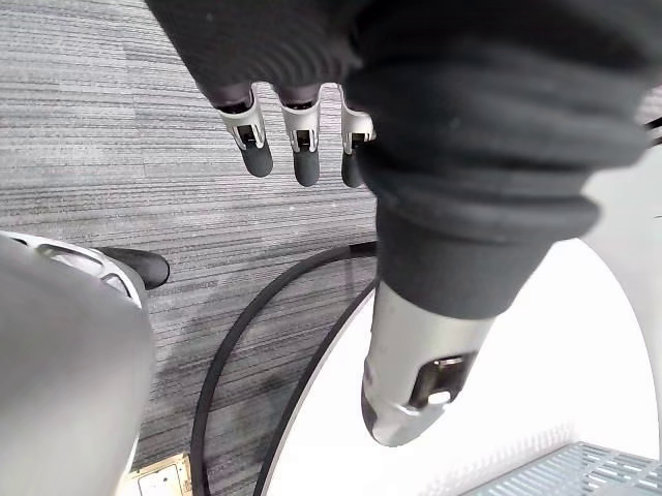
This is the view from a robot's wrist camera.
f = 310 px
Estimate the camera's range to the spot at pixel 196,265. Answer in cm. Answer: 54 centimeters
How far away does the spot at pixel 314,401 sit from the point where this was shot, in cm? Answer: 26 centimeters
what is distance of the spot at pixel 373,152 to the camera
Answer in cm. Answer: 6 centimeters
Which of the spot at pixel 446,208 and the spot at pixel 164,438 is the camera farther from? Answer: the spot at pixel 164,438
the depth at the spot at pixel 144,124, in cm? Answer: 52 centimeters
